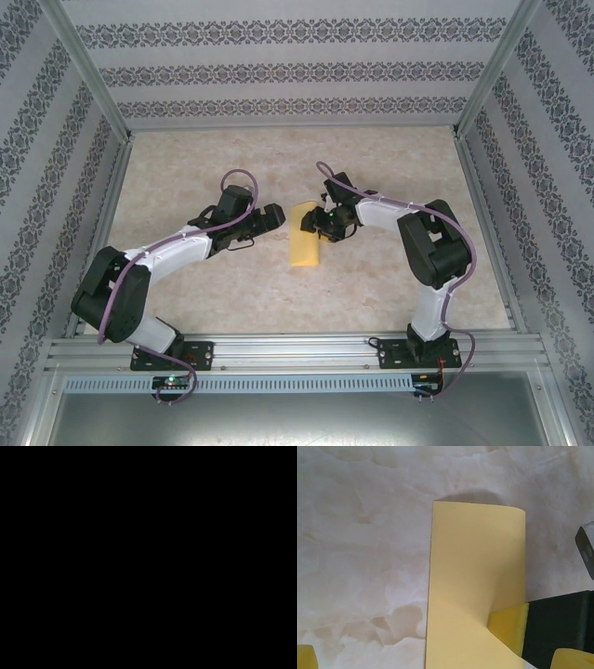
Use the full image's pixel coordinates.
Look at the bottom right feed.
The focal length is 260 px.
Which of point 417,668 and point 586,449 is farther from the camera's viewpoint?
point 586,449

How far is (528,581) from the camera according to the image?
0.915 feet

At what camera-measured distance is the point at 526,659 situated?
0.164 m

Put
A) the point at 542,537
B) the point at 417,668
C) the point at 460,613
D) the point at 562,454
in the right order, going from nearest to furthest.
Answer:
1. the point at 417,668
2. the point at 460,613
3. the point at 542,537
4. the point at 562,454

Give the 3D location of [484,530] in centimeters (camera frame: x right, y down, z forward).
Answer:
(3.4, -2.4, 22.9)

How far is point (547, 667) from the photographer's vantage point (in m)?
0.156

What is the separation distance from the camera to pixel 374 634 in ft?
0.555

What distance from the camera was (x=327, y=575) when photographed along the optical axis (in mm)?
154

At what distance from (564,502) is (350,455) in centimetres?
27.6

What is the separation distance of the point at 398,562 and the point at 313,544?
58 millimetres

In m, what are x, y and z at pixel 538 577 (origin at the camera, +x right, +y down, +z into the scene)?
(0.103, 0.022, 0.290)

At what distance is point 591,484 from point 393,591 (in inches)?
14.07

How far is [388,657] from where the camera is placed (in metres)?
0.174

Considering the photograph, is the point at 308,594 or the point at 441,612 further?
the point at 441,612

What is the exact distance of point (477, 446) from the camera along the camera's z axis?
0.246 meters

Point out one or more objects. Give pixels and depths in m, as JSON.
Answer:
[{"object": "paper", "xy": [473, 571], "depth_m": 0.222}]

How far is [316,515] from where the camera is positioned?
0.504ft

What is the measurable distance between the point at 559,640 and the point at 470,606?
7.9cm
